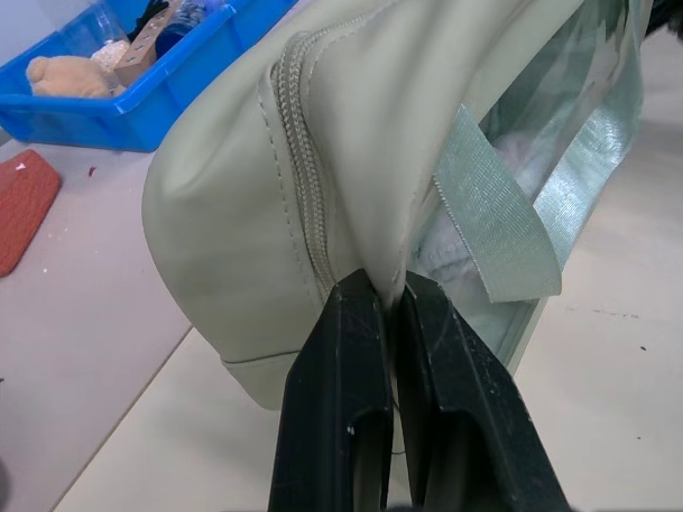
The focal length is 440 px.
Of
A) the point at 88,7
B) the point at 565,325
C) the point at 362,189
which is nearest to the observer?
the point at 362,189

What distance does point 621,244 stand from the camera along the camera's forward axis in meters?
0.231

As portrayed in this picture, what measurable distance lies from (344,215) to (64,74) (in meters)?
0.457

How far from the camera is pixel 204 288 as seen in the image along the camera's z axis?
0.123 m

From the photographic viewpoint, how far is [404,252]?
0.085 metres

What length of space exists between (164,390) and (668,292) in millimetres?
263

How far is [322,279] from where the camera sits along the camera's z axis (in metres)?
0.115

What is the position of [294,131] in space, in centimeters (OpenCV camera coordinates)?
(-1.0, -2.7, 9.8)

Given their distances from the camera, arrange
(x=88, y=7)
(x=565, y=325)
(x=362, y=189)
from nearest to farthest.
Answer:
(x=362, y=189) < (x=565, y=325) < (x=88, y=7)

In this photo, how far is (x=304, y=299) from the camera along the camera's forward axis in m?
0.121

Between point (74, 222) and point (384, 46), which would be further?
point (74, 222)

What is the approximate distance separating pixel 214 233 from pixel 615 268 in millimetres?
205

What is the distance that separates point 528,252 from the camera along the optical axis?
120 mm

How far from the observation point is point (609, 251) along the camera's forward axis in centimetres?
23.0

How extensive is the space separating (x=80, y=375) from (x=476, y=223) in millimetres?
255

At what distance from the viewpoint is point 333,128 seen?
0.302ft

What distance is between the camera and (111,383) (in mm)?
253

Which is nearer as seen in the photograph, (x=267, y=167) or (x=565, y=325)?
(x=267, y=167)

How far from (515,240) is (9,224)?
1.293 ft

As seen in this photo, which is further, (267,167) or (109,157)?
(109,157)

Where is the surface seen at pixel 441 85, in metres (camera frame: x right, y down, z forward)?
(0.021, -0.035, 0.092)

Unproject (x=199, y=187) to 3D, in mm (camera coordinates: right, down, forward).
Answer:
(-34, -16, 107)

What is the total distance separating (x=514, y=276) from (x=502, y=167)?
33 millimetres
